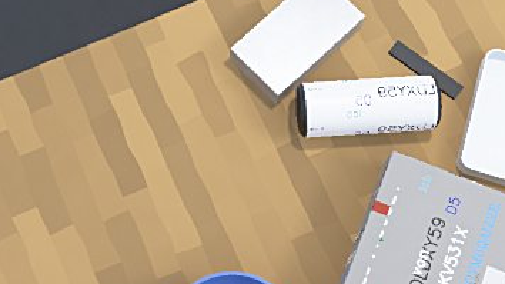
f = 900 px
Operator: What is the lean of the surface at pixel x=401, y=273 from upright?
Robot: 90 deg
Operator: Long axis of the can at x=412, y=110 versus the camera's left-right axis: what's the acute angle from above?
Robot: 4 deg
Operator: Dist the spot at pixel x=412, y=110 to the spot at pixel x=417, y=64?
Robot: 8.0 centimetres
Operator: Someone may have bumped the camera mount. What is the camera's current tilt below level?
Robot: 73 deg
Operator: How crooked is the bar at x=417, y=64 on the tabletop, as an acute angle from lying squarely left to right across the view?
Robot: 38 deg
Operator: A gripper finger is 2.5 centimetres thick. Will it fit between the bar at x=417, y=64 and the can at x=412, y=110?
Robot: No
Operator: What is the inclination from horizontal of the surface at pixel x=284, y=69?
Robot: 0 deg
